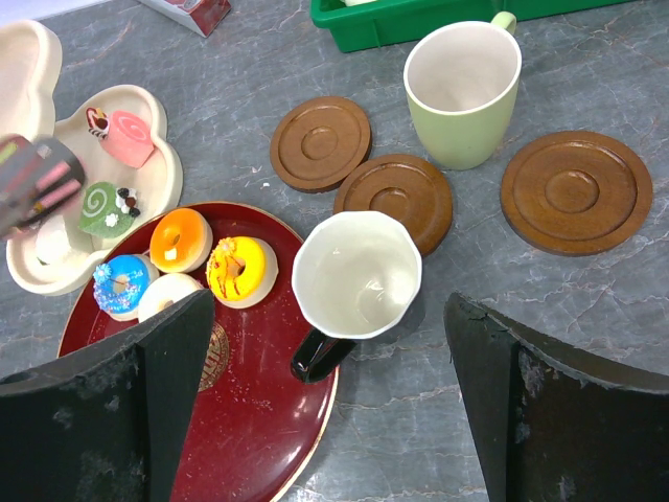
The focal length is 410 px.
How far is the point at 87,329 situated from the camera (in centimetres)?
43.7

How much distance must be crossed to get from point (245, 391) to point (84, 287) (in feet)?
0.705

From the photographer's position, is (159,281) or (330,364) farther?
(159,281)

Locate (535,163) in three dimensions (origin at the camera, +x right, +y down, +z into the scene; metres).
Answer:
(0.174, -0.076, 0.348)

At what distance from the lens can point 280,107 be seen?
1.528 ft

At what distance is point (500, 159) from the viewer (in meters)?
0.369

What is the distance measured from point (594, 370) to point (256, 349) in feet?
1.080

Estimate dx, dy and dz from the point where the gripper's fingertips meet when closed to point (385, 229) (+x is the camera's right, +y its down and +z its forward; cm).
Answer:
(3.6, -3.2, 11.6)

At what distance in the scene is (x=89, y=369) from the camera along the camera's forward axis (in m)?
0.080

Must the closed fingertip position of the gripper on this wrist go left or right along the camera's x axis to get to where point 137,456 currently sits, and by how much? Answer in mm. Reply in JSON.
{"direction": "left", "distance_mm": 43}

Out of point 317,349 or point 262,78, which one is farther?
point 262,78

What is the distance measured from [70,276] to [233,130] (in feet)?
0.817

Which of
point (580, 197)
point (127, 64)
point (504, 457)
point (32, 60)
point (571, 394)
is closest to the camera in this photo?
point (571, 394)

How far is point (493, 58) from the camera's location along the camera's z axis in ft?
1.016

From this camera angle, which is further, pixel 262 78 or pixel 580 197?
pixel 262 78

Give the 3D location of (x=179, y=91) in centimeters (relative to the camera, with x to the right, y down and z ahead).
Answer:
(-19.8, -20.8, 52.5)

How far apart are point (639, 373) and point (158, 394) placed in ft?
0.351

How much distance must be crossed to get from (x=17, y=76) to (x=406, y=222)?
39.8cm

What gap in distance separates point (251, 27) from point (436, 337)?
1.461 feet

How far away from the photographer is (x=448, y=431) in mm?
314

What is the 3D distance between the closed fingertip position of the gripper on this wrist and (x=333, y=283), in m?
0.151

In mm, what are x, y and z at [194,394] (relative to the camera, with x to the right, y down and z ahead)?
(-45, 46, 132)

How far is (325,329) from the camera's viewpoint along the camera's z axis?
248mm

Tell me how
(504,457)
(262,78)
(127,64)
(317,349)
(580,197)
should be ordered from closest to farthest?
(504,457) < (317,349) < (580,197) < (262,78) < (127,64)

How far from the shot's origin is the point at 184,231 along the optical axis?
0.406 meters

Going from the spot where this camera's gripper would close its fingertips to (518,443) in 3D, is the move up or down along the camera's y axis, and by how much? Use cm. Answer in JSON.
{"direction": "down", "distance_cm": 2.6}

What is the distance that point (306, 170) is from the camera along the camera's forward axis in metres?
0.417
